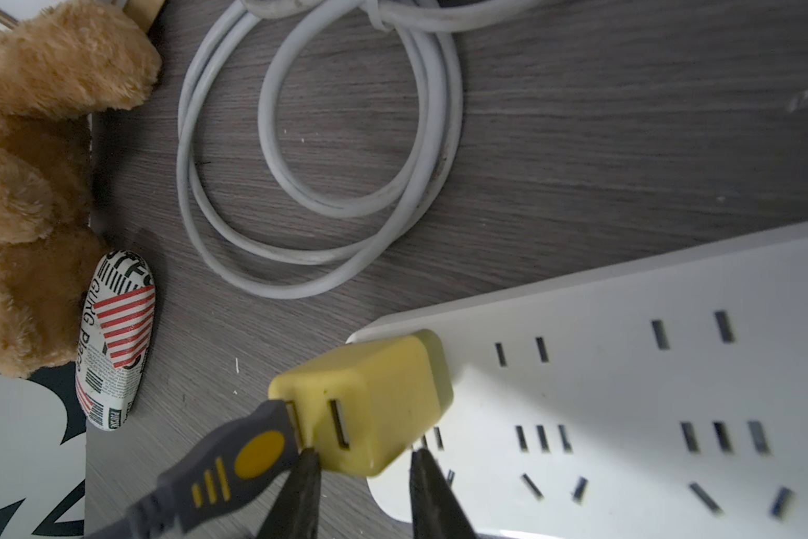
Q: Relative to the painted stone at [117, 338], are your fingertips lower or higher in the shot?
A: Lower
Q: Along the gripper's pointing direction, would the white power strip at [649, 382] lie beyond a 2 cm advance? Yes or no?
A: No
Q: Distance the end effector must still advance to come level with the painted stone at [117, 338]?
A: Around 15.3 cm
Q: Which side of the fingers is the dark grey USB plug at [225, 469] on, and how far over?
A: Left 3.5 cm
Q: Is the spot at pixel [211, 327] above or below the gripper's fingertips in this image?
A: Above
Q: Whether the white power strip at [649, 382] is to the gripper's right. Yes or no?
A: Yes
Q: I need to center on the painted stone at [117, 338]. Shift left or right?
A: Left
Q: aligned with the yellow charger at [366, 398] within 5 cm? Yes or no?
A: Yes
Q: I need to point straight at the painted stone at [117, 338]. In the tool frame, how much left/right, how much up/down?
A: Left 19.7 cm and down 8.0 cm
